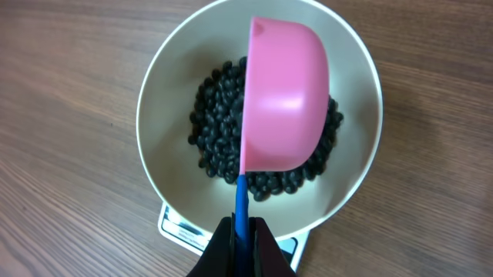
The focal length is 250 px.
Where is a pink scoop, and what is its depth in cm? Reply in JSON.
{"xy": [286, 87], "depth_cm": 9.3}
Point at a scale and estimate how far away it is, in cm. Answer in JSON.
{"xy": [179, 231], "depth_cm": 26.5}
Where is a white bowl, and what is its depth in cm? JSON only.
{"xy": [208, 41], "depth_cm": 20.8}
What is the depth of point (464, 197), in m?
0.21
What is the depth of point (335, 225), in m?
0.23
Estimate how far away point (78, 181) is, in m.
0.34
